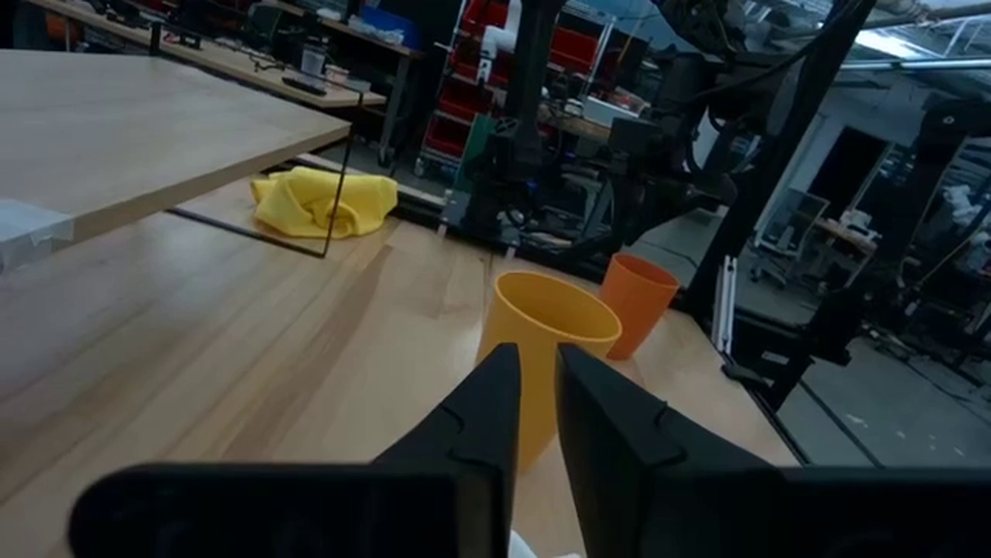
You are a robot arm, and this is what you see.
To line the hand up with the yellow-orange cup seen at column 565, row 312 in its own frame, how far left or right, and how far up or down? Right 3.7 centimetres, down 8.7 centimetres.
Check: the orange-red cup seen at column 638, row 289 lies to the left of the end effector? No.
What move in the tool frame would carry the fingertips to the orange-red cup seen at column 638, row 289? Right 13.6 centimetres, down 13.0 centimetres, forward 39.9 centimetres.
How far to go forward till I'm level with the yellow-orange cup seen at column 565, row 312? ~23.6 centimetres.
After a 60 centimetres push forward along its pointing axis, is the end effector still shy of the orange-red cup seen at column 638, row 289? No.
